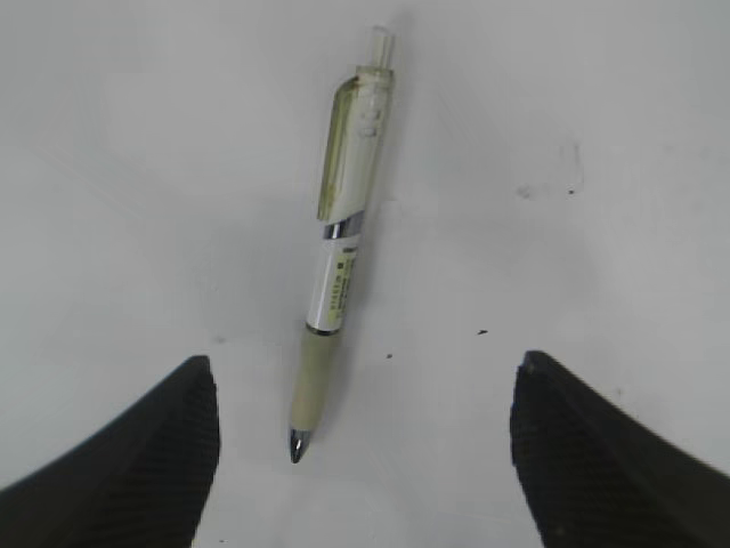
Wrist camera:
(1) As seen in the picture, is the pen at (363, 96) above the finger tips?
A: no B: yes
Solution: B: yes
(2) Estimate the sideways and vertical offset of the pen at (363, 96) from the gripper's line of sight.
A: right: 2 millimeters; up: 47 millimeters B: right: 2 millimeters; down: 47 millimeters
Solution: A: right: 2 millimeters; up: 47 millimeters
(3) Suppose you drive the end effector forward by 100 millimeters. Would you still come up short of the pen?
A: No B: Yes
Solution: A: No
